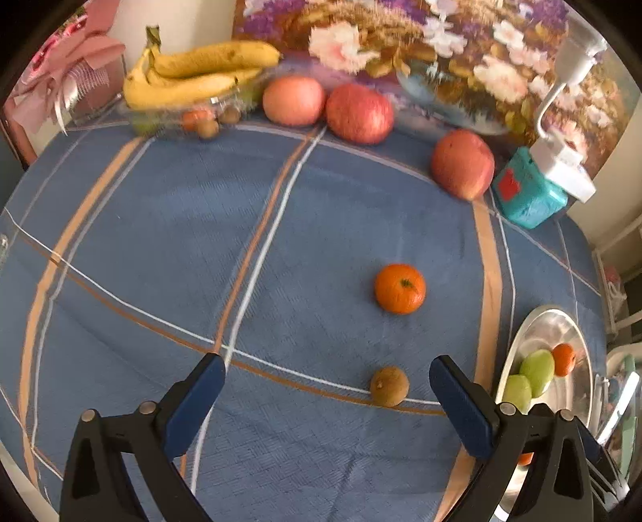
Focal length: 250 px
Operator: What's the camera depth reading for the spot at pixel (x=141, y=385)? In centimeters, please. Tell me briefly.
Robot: About 12.9 cm from the camera.
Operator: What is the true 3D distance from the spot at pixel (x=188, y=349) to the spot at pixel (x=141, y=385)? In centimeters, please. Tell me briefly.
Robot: ~5.0 cm
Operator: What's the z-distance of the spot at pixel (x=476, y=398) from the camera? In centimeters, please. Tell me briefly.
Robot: It's 6.8 cm away.
